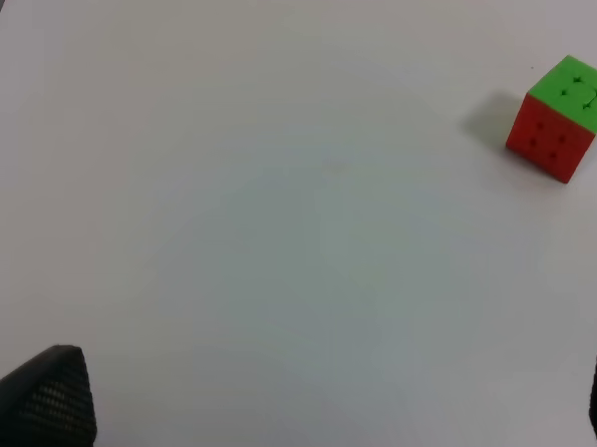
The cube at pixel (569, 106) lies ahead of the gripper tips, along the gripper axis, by 12.0 inches.
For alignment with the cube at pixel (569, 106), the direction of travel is right.
